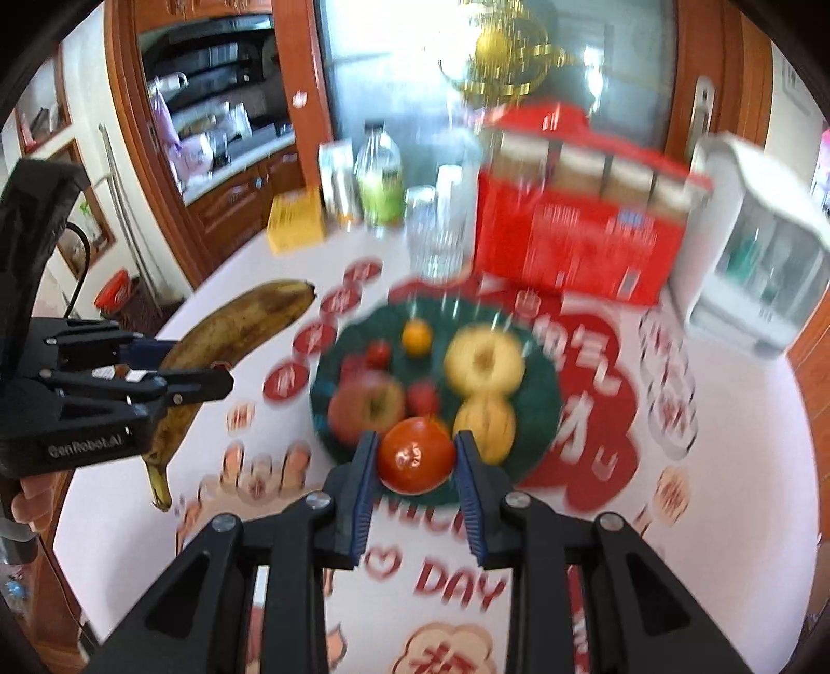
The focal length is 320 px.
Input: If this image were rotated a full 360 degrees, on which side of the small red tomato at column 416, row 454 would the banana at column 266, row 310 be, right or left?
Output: Left.
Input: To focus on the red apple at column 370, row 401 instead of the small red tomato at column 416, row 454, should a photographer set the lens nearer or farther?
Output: Farther.
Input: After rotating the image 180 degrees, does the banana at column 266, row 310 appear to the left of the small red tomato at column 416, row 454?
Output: No.
